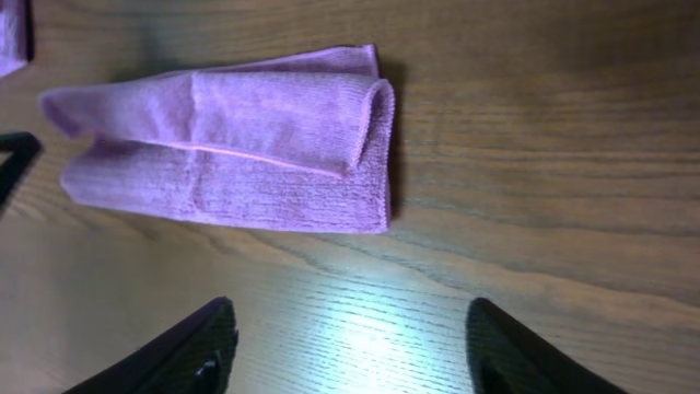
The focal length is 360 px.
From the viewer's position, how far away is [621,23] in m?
0.176

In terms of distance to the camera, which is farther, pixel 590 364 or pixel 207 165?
pixel 207 165

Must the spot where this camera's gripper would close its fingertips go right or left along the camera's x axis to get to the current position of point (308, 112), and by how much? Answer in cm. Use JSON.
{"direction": "left", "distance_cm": 2.4}

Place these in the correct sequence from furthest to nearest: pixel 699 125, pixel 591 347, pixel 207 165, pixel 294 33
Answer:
1. pixel 207 165
2. pixel 294 33
3. pixel 591 347
4. pixel 699 125

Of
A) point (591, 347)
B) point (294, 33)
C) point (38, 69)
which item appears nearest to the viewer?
point (591, 347)

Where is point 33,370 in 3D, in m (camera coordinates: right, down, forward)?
(-0.370, 0.207, 0.416)

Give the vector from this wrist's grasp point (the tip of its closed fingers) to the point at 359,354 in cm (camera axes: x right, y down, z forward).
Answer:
(0.9, 7.3, 14.7)

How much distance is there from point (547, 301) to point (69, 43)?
1.585 ft

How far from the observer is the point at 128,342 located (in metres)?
0.343

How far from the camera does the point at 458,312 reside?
0.701 feet

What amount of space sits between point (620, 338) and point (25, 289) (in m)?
0.575

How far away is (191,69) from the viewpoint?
0.295 meters

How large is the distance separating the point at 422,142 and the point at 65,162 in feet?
1.244

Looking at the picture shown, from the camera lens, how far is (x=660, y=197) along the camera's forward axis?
17.2 centimetres

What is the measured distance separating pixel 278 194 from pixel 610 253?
19.8 centimetres

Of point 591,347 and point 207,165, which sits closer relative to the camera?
point 591,347

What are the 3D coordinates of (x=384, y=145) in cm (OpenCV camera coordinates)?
(2.3, -3.1, 21.9)

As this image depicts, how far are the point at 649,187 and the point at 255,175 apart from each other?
232 millimetres

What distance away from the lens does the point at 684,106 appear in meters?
0.167

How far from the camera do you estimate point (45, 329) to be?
40.3cm

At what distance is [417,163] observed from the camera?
0.221 m

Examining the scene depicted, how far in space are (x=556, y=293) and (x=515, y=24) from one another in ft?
0.491

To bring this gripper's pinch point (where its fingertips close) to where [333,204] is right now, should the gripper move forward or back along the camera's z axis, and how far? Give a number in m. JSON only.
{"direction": "forward", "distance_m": 0.133}

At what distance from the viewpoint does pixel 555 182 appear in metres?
0.190

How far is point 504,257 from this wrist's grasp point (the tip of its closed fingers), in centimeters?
14.0

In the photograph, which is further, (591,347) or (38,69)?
(38,69)

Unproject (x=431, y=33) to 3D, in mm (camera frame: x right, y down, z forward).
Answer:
(51, -98, 214)
